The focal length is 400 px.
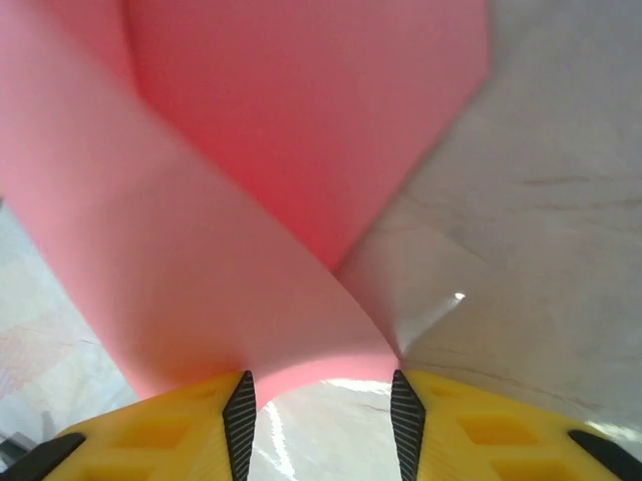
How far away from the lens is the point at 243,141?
8.7 cm

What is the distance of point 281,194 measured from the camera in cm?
8.8

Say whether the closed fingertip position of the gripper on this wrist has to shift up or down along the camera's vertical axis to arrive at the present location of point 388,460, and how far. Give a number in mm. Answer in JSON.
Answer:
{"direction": "down", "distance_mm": 26}

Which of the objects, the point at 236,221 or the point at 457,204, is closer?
the point at 457,204

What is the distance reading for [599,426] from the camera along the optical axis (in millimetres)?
75

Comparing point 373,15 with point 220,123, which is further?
point 220,123

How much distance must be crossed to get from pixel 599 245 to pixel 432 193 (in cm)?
2.7

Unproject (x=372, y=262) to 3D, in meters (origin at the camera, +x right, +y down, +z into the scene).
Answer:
(0.012, 0.004, 0.084)

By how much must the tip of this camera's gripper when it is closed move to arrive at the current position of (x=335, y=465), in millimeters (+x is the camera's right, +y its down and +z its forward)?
(5, 36, 31)

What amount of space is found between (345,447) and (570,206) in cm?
9.2

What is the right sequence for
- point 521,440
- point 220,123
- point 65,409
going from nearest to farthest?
point 521,440
point 220,123
point 65,409

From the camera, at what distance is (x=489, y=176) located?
2.59 inches

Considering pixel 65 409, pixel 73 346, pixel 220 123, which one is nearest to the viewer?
pixel 220 123

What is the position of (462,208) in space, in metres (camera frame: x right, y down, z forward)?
(0.026, -0.006, 0.070)

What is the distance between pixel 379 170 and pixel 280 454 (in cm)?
11.1

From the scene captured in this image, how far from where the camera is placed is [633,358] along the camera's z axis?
2.63 inches

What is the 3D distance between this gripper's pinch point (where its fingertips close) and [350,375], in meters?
0.01

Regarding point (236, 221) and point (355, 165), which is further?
point (236, 221)

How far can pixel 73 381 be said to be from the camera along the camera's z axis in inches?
8.26

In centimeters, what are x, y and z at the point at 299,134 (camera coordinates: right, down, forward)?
(-0.3, -2.2, 8.0)

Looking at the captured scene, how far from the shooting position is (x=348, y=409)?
0.358 feet

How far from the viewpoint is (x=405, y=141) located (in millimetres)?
70

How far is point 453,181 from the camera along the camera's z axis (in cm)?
6.9

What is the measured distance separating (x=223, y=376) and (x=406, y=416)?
0.04 m

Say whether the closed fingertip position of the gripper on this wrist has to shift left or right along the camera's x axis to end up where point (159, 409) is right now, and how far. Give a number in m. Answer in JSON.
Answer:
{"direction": "left", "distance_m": 0.030}

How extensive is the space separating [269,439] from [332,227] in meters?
0.09

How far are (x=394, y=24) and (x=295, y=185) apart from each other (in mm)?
36
